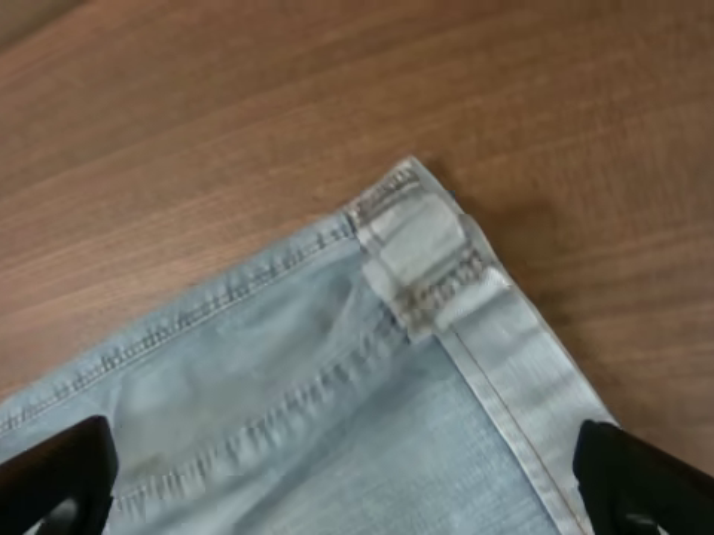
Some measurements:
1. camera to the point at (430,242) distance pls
19.6 cm.
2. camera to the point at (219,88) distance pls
23.8 cm.
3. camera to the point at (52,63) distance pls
27.8 cm.
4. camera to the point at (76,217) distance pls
26.0 cm.
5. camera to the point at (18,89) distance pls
28.5 cm.
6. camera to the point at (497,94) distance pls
19.4 cm.
